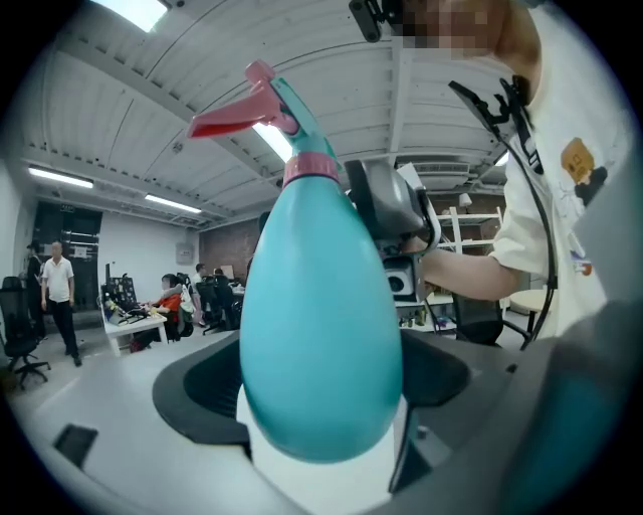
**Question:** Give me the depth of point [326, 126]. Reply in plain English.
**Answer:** Point [326, 126] sits 155.0 centimeters from the camera.

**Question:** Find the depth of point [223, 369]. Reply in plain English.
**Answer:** The camera sees point [223, 369] at a depth of 9.1 centimeters.

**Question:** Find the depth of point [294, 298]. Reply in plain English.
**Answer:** Measured from the camera, point [294, 298] is 8.5 centimeters away.

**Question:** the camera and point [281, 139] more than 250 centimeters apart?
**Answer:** No.

